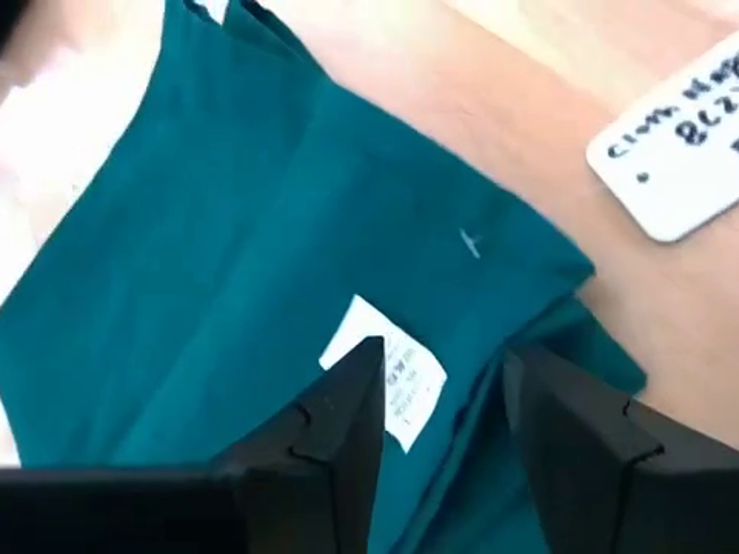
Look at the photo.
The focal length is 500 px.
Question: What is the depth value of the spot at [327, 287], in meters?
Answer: 0.170 m

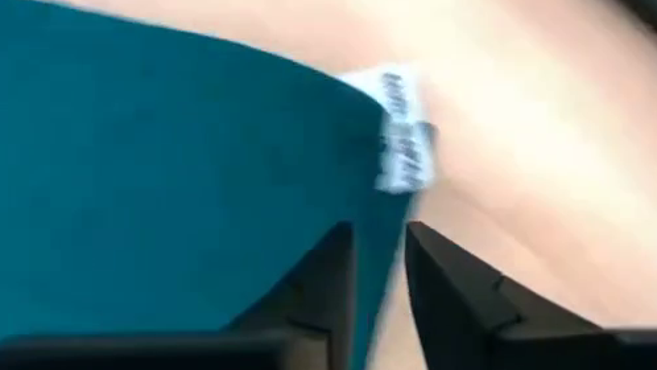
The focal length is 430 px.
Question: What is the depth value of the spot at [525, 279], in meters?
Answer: 0.181 m

